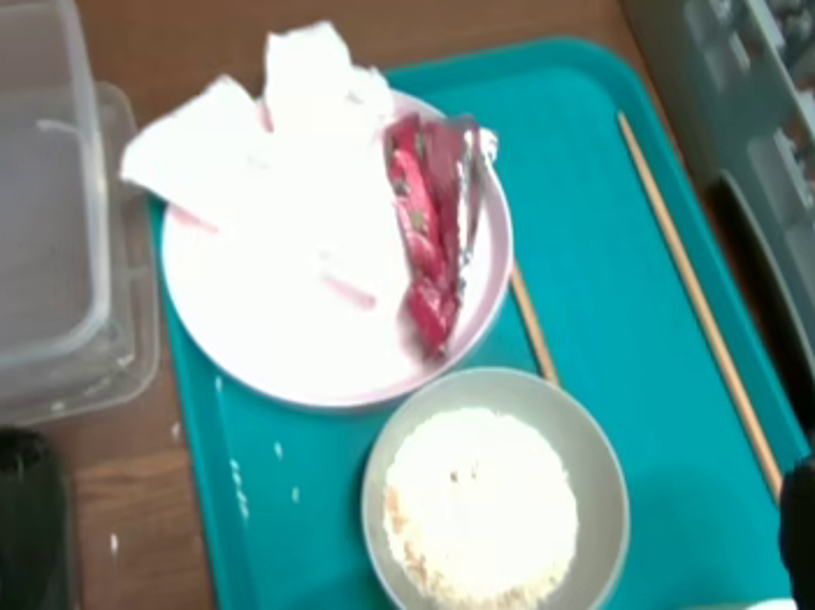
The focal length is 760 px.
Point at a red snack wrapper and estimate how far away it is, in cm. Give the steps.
Pixel: (435, 156)
Edge pixels: (436, 121), (436, 356)
Apparent span = 356 - 121 = 235 px
Actual span ≈ 12.8 cm
Depth = focal length · actual span / apparent span = 760 · 12.8 / 235 = 41.4 cm
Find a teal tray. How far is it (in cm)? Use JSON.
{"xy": [549, 89], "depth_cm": 47.9}
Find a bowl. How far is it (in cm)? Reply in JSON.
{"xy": [502, 390], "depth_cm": 37.1}
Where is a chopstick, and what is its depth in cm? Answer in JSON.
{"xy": [642, 165], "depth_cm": 45.9}
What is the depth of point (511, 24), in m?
0.500
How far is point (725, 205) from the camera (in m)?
0.442
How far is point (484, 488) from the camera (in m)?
0.371
